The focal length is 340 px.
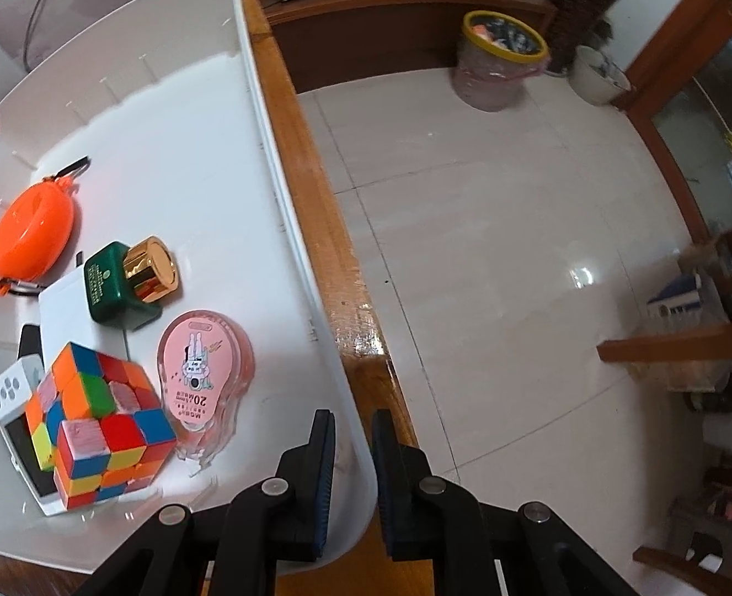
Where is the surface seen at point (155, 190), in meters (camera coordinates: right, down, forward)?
(-0.132, -0.072, 0.179)

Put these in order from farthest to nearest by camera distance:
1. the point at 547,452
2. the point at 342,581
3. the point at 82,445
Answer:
the point at 547,452 > the point at 342,581 > the point at 82,445

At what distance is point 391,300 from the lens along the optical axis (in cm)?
83.6

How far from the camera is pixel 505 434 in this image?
2.531 feet

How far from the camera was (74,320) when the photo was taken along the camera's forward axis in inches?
5.09

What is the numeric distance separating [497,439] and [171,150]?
2.867 ft

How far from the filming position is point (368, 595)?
0.134 meters

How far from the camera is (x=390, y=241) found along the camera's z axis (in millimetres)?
868

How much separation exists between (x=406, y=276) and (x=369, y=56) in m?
0.723

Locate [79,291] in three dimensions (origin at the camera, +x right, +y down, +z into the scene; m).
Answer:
(-0.150, -0.008, 0.133)

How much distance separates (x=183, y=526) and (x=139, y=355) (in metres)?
0.133

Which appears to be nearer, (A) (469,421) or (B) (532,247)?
(A) (469,421)

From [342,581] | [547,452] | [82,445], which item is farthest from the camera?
[547,452]

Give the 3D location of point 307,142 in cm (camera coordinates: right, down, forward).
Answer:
(-3.4, -9.4, 18.9)

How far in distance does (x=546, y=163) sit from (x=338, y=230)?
3.526ft

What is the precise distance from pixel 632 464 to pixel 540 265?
733 mm

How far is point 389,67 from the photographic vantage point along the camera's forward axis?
0.957 m

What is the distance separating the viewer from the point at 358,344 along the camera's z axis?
161 millimetres

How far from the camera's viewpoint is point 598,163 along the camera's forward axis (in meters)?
0.978

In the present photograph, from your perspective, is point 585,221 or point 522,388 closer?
point 522,388

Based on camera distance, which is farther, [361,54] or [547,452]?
[361,54]

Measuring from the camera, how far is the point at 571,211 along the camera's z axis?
0.920m

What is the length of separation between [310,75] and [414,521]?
1143 mm
